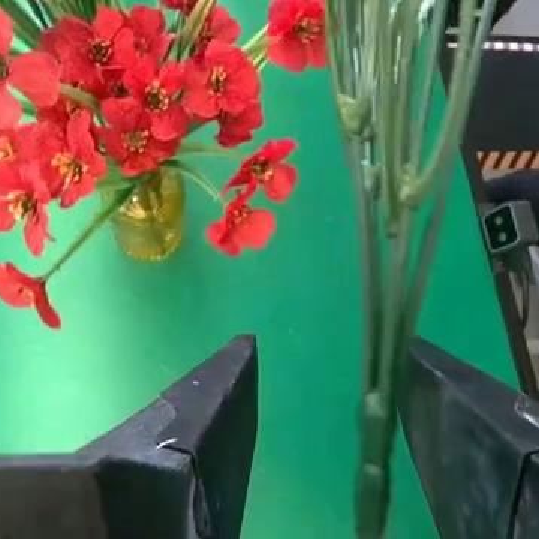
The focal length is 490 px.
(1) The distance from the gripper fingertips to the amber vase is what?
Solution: 11.3 inches
